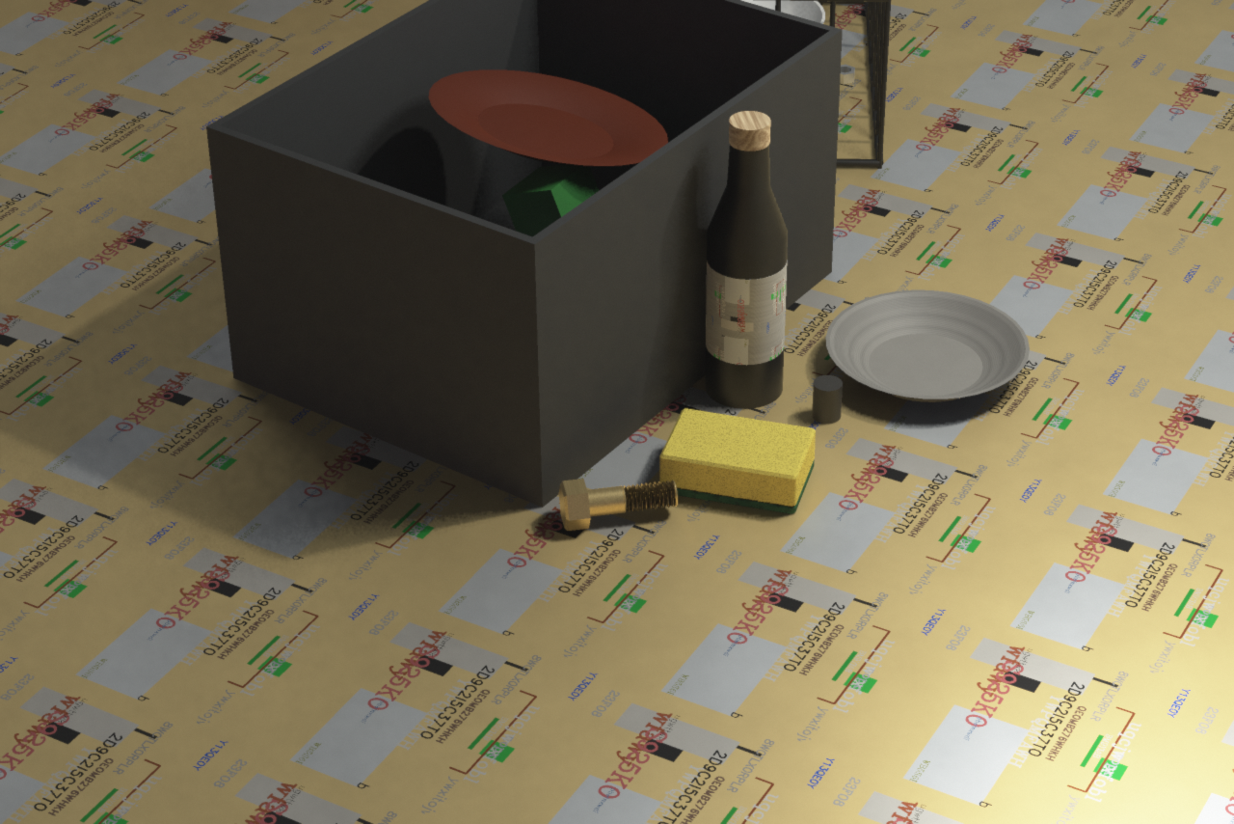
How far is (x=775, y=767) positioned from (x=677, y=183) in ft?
1.523

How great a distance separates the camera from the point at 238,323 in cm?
200.0

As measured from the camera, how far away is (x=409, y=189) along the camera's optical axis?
2137mm

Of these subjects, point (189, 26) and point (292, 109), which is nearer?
point (292, 109)

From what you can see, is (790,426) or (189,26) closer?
(790,426)

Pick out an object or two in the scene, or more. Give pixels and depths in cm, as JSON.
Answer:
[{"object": "plate", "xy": [927, 344], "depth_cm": 205.9}]

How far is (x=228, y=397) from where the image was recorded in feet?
6.608

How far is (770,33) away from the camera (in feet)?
6.796

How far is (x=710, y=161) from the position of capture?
76.07 inches

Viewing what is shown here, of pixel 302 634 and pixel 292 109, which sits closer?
pixel 302 634

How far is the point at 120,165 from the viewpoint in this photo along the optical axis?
2.323 metres

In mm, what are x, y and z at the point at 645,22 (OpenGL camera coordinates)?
(23, 319, -2143)

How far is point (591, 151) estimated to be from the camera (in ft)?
6.658

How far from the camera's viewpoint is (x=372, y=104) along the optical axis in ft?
6.755

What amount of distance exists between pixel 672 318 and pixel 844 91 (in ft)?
1.798

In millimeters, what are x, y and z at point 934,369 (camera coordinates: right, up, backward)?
(247, 33, -2031)

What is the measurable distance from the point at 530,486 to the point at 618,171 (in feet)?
1.448

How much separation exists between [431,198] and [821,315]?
34.0 cm
